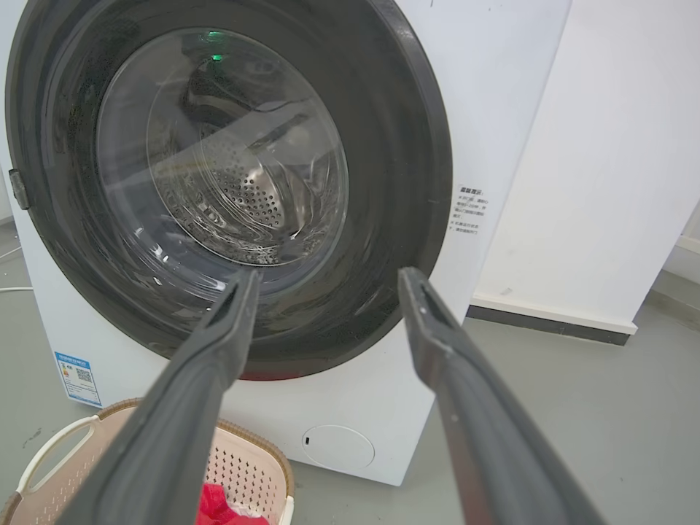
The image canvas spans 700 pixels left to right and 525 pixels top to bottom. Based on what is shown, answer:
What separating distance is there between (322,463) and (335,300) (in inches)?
13.66

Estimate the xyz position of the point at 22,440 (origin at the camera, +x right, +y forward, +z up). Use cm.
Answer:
(-57.9, 58.1, -31.6)

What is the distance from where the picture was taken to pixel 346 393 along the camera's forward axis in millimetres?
520

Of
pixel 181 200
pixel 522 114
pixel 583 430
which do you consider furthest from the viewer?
pixel 583 430

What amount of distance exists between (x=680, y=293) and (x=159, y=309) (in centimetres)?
156.3

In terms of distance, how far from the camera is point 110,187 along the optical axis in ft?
1.394

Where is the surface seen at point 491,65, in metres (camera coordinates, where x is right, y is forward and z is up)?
(0.125, 0.323, 0.174)

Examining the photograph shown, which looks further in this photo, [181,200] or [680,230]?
[680,230]

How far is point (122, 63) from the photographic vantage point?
0.355 m

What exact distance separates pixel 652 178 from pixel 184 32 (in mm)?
1047

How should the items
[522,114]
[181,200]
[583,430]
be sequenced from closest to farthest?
[522,114] < [181,200] < [583,430]

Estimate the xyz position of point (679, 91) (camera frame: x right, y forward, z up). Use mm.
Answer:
(720, 806, 374)

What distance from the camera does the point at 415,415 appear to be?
52.4 centimetres

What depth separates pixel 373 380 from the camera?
0.502 m

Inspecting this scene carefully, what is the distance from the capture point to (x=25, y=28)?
1.067ft

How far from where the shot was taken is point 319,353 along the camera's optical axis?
16.95 inches

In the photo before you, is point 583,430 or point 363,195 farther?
point 583,430

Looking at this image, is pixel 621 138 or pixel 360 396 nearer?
pixel 360 396

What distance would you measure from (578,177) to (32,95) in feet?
3.493

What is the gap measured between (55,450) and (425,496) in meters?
0.636

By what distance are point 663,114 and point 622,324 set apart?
577 mm

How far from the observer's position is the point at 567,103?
2.771 feet

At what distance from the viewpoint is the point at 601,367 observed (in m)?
1.005
